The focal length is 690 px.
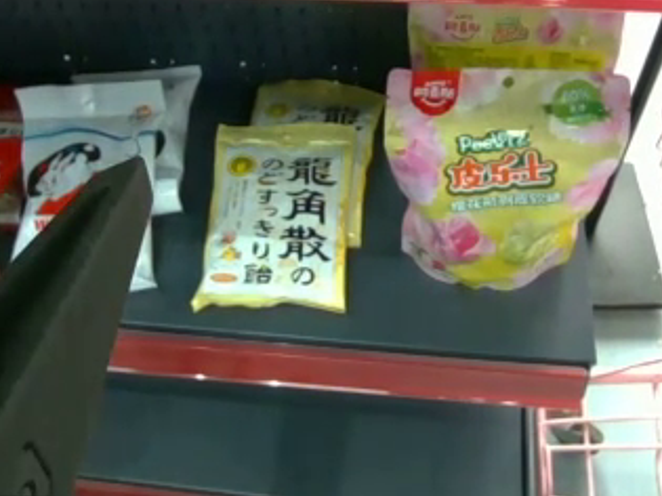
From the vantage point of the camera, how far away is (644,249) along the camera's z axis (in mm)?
1138

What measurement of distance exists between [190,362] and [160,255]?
0.335 feet

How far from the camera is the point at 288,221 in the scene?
2.052 ft

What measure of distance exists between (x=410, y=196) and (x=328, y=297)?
0.386 ft

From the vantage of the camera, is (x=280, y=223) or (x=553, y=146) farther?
(x=280, y=223)

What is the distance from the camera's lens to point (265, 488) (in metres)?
0.932

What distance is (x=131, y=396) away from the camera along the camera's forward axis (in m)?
1.000

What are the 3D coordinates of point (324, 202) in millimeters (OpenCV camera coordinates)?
(-6, -41, 625)

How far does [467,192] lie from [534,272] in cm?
13.3

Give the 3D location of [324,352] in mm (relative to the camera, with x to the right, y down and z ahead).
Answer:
(-5, 89, 595)

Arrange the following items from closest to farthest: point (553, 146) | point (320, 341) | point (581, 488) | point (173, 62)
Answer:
point (553, 146) → point (320, 341) → point (173, 62) → point (581, 488)

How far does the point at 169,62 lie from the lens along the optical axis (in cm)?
72.5

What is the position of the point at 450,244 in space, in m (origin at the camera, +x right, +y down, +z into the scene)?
(0.099, -0.002, 0.567)

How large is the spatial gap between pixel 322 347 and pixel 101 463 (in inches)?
20.67

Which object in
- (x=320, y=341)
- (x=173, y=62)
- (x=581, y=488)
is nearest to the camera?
(x=320, y=341)

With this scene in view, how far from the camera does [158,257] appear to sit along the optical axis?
639 millimetres

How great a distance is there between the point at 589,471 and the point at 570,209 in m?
0.529

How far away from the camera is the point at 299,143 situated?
644mm

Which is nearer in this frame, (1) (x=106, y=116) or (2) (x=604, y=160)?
(2) (x=604, y=160)

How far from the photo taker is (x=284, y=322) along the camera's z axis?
1.970ft

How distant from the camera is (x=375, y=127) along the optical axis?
690 mm

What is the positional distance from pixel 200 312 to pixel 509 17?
0.355m

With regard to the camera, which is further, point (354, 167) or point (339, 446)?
point (339, 446)
